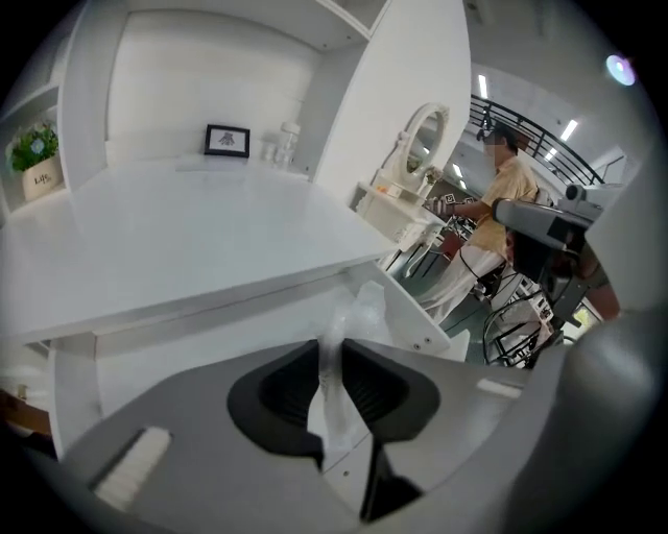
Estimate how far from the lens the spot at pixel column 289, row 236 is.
About 0.220 m.
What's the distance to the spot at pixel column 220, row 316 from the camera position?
Its depth is about 0.223 m.
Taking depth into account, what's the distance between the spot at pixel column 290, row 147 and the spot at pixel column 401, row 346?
It comes to 0.655 m.
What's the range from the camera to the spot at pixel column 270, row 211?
Roughly 0.257 m.
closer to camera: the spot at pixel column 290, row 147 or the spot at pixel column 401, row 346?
The spot at pixel column 401, row 346 is nearer.
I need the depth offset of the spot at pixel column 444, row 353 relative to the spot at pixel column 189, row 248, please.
Roughly 0.108 m.
